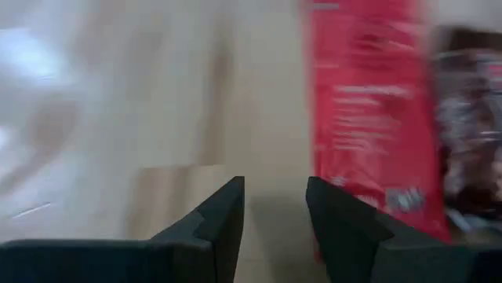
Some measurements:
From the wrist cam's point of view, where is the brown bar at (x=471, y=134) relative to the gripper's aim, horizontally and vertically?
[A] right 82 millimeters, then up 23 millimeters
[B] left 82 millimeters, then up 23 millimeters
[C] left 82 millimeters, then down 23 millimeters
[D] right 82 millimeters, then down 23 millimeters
A
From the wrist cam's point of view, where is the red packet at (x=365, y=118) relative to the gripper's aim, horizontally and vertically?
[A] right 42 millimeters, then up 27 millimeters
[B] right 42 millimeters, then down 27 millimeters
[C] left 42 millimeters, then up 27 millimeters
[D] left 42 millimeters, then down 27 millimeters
A
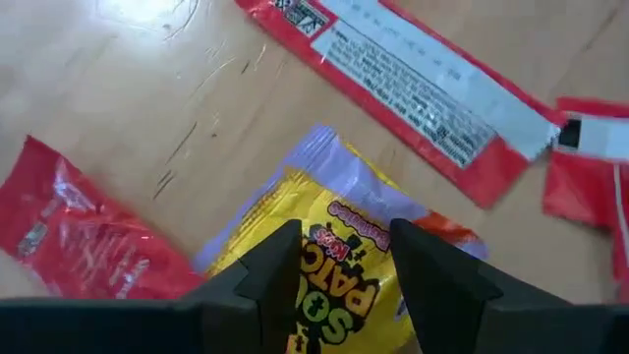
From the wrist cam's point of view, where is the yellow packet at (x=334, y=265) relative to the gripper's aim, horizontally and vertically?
Left 4 millimeters, then down 9 millimeters.
